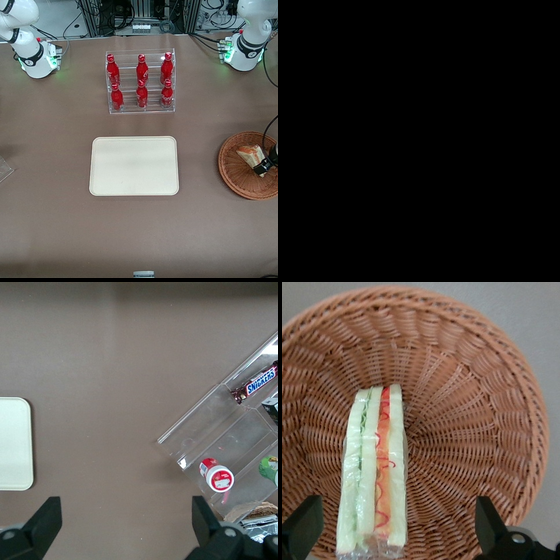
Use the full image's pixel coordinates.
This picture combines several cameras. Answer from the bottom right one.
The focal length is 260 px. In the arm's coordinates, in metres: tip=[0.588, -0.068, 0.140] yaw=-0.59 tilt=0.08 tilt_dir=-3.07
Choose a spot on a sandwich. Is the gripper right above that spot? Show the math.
Sandwich: pixel (375, 474)
Where the gripper would land: (408, 470)
Error right in the picture: about -0.025 m
Error up in the picture: about 0.000 m
Picture right, in the arm's axes = (cos(yaw), sin(yaw)) = (cos(-0.59), sin(-0.59)) = (0.831, -0.556)
Picture up, in the arm's axes = (-sin(yaw), cos(yaw)) = (0.556, 0.831)
Move = error right * picture right + error up * picture up = -0.025 * (0.831, -0.556) + 0.000 * (0.556, 0.831) = (-0.021, 0.014) m
Target = tip + move = (0.588, -0.068) + (-0.021, 0.014) = (0.567, -0.054) m
Length of the move = sqrt((-0.021)^2 + 0.014^2) = 0.025 m
Lined up (within 0.02 m)? 0.025 >= 0.02, so no
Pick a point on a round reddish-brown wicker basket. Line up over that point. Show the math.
Round reddish-brown wicker basket: pixel (472, 421)
Where the gripper would land: (408, 470)
Error right in the picture: about 0.062 m
Error up in the picture: about 0.022 m
Picture right, in the arm's axes = (cos(yaw), sin(yaw)) = (cos(-0.59), sin(-0.59)) = (0.831, -0.556)
Picture up, in the arm's axes = (-sin(yaw), cos(yaw)) = (0.556, 0.831)
Move = error right * picture right + error up * picture up = 0.062 * (0.831, -0.556) + 0.022 * (0.556, 0.831) = (0.064, -0.016) m
Target = tip + move = (0.588, -0.068) + (0.064, -0.016) = (0.652, -0.084) m
Length of the move = sqrt(0.064^2 + (-0.016)^2) = 0.066 m
Lined up already (within 0.02 m)? 0.066 >= 0.02, so no
